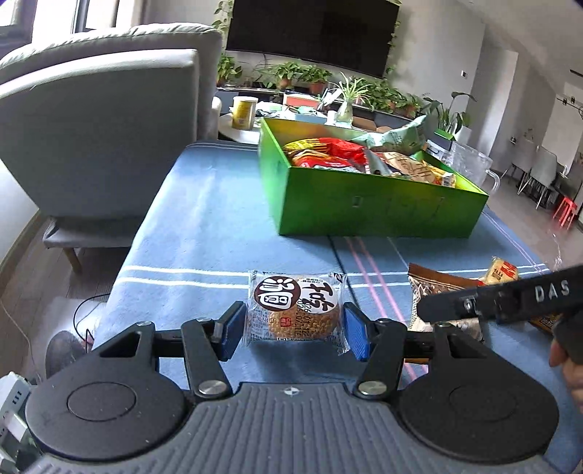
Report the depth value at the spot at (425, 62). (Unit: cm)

234.8cm

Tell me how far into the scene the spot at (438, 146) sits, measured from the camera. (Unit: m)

2.453m

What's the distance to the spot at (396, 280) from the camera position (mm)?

231mm

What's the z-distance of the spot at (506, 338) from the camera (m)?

0.184m

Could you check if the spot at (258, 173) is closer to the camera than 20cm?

no

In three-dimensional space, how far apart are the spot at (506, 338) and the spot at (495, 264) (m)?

0.092m

